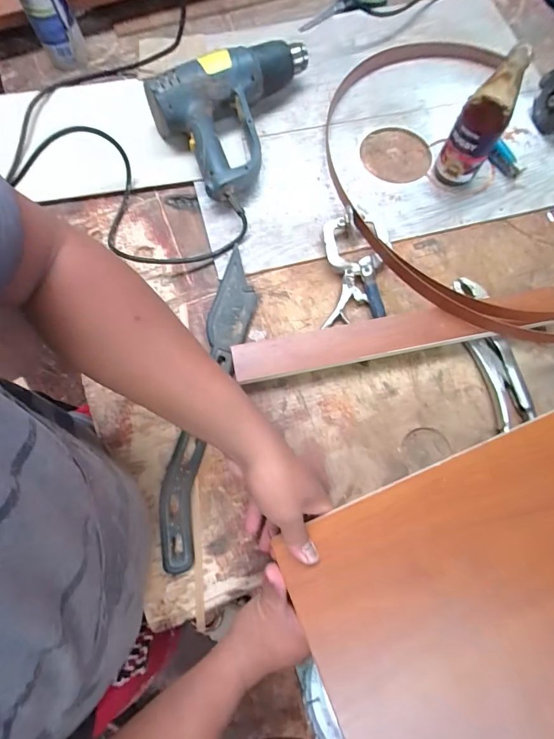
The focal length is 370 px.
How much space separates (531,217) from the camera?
553 mm

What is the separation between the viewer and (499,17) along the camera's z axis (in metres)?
0.68

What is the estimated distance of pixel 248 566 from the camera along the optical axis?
0.41 metres

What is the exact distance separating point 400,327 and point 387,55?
0.50 metres

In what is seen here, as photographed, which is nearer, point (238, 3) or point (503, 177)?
point (503, 177)

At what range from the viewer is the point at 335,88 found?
61.4cm

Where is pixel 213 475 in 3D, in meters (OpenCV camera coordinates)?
(-0.075, 0.125, 0.441)

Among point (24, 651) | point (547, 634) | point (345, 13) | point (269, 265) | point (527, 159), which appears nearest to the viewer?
point (24, 651)

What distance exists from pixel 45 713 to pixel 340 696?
223 mm

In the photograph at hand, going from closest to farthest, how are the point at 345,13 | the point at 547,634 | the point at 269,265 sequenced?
the point at 547,634
the point at 269,265
the point at 345,13

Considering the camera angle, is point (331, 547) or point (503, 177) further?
point (503, 177)

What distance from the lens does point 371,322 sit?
467mm

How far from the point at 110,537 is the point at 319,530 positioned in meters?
0.18

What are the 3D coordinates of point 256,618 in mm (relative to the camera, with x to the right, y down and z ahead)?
(-19, 235, 353)

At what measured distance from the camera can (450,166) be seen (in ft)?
1.75

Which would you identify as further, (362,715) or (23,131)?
(23,131)

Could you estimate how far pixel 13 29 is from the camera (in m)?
0.65

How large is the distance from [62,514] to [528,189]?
0.71 meters

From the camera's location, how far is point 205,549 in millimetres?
418

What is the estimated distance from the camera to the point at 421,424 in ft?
1.52

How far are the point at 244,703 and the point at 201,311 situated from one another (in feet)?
3.95

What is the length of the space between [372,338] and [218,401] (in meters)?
0.23

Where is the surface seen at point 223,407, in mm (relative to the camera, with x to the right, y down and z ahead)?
(-43, 31, 307)
